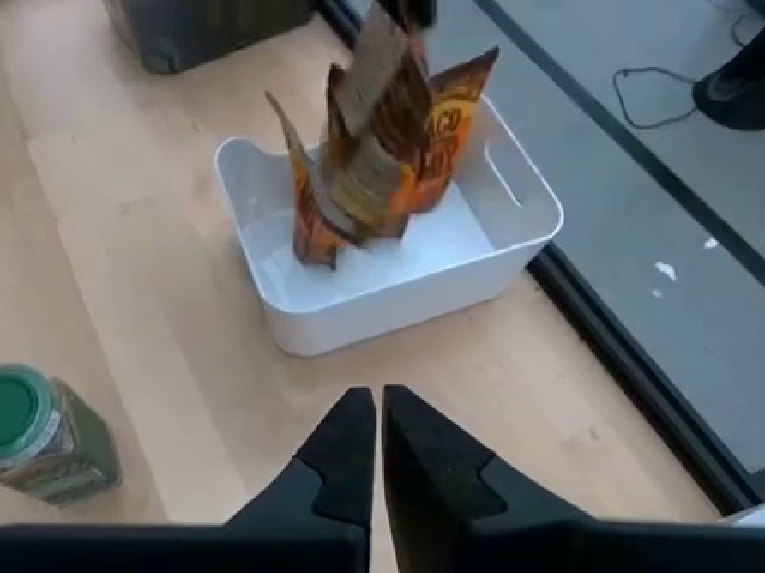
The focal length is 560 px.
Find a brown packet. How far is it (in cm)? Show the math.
Position in the image: (458, 84)
Opposite edges: (413, 211), (466, 62)
Size in pixels = √((466 − 413)² + (211 − 62)²) = 158 px
Real size ≈ 10.5 cm
Distance from the camera = focal length × real size / size in pixels = 560 × 10.5 / 158 = 37.2 cm
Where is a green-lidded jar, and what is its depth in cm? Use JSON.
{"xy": [28, 428], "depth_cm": 24.4}
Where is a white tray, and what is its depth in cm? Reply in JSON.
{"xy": [499, 179], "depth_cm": 39.6}
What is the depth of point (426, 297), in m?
0.364
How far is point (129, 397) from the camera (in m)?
0.362
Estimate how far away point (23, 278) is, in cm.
40.1
